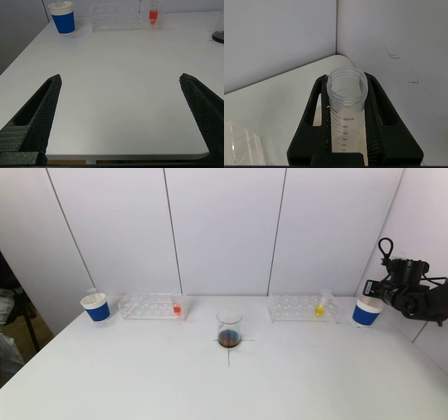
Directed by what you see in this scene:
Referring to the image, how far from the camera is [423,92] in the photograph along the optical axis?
158 mm

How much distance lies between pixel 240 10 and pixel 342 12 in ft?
0.475

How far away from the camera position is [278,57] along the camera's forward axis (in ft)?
0.900

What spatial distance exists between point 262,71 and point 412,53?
0.248 meters

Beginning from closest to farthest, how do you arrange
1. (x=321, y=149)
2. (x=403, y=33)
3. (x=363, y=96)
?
(x=321, y=149)
(x=363, y=96)
(x=403, y=33)

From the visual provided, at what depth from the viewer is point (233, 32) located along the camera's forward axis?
20.5cm

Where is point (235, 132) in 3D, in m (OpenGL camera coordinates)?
(-0.153, -0.073, -0.225)

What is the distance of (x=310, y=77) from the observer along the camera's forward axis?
288 mm

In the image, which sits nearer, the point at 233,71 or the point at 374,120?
the point at 374,120

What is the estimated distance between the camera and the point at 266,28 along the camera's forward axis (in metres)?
0.223

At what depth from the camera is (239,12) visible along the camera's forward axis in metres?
0.191

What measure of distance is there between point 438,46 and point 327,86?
0.095 meters

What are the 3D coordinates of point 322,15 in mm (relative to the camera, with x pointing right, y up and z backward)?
(-22, 114, -254)

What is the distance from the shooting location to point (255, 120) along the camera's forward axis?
0.787 feet

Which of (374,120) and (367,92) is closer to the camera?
(374,120)

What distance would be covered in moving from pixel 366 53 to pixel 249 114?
0.697 ft

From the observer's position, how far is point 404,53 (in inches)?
6.33

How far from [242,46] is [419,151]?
0.253 m

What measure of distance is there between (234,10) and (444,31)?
0.227 metres

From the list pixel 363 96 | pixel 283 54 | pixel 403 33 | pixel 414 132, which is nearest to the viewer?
pixel 363 96

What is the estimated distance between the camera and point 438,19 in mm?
116

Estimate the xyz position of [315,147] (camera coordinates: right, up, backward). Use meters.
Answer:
(-0.010, -0.030, -0.072)
